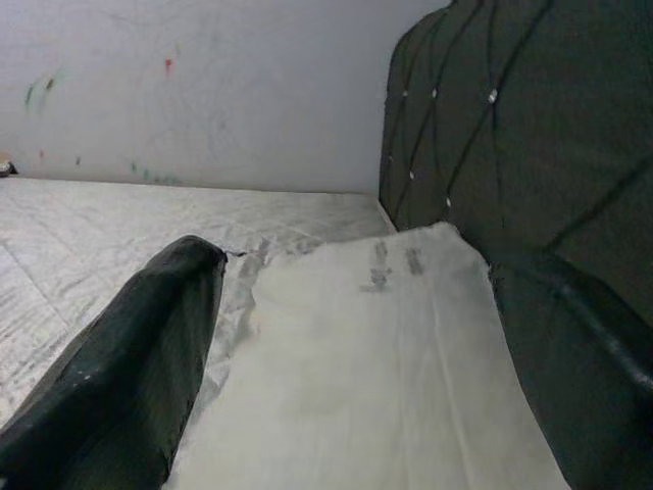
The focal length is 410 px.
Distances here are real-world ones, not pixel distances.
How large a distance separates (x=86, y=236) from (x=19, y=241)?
0.126 m

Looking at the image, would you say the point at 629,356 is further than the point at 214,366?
No

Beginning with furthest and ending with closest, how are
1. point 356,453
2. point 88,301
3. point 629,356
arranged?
point 88,301
point 356,453
point 629,356

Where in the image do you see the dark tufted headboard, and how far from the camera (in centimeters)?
(531, 133), 45.9 centimeters

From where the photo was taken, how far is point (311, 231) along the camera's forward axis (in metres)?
1.062

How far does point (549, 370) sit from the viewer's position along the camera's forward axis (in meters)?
0.079

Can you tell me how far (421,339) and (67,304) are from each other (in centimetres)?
60.1

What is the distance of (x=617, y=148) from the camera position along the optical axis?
0.331 metres

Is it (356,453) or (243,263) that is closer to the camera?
(356,453)

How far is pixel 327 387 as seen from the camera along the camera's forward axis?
306mm

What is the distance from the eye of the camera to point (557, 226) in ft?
1.322

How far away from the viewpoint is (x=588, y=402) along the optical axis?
0.069m

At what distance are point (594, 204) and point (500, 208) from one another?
0.549 ft

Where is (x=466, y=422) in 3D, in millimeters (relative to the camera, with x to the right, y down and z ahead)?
(88, 114, 261)

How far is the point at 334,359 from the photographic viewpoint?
0.331 metres

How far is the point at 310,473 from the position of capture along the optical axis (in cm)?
24.8

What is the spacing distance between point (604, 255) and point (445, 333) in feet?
0.471

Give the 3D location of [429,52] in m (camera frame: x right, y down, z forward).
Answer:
(0.210, -0.387, 0.852)
